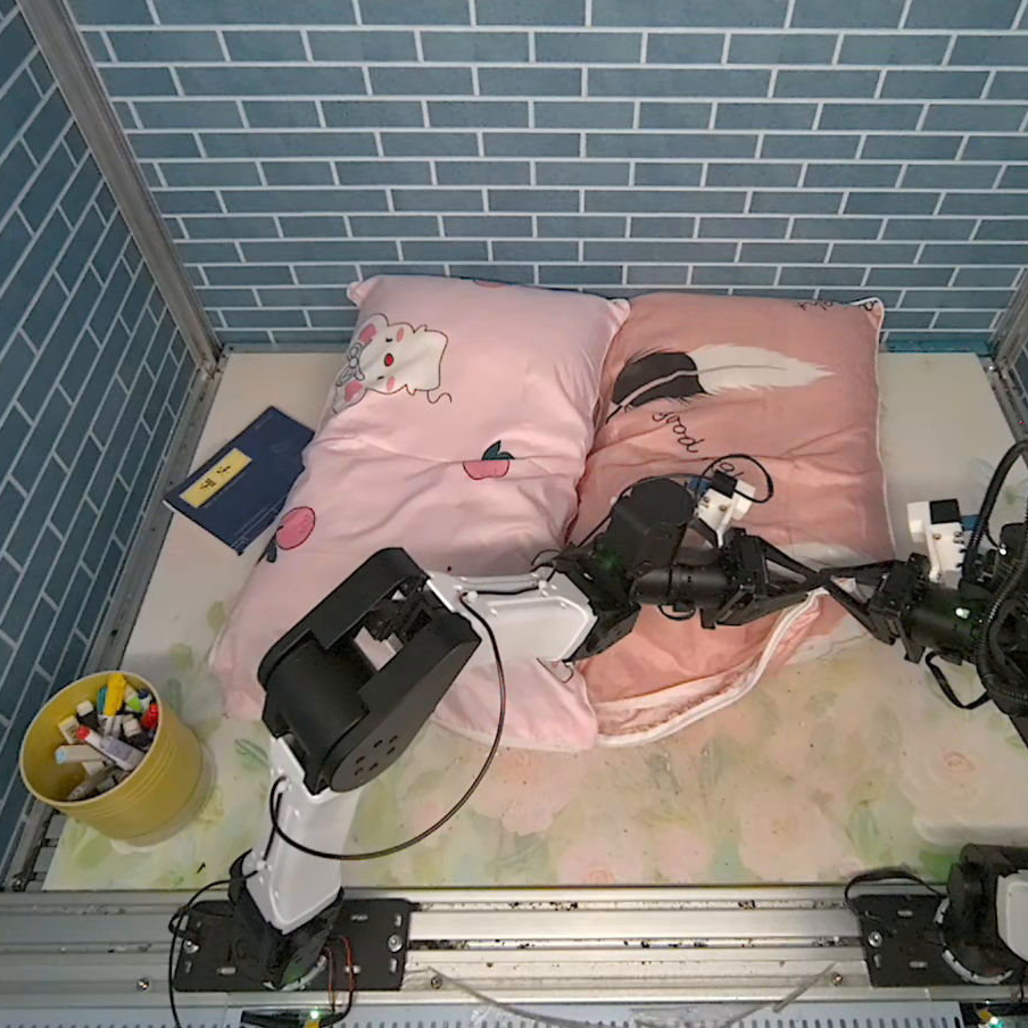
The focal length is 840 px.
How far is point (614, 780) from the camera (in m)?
0.849
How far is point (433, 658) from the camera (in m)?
0.504
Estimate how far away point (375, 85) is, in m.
0.961
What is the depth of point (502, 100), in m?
0.968
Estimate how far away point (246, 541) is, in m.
1.017
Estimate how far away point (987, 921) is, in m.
0.659
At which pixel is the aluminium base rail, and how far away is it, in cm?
(756, 989), 73.7 cm
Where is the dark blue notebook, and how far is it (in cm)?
(243, 486), 107.5 cm
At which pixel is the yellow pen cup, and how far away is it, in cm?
(101, 753), 73.8 cm
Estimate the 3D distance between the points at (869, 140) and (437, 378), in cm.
60.2
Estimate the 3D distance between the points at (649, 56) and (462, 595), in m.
0.661
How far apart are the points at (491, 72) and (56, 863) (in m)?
0.923
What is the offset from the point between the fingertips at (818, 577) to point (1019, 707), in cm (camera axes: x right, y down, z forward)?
9.0, 5.9, -20.1
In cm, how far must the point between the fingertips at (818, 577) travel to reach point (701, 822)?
26.7
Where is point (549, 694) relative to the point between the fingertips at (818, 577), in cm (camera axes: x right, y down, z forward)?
-26.1, 11.6, 0.5
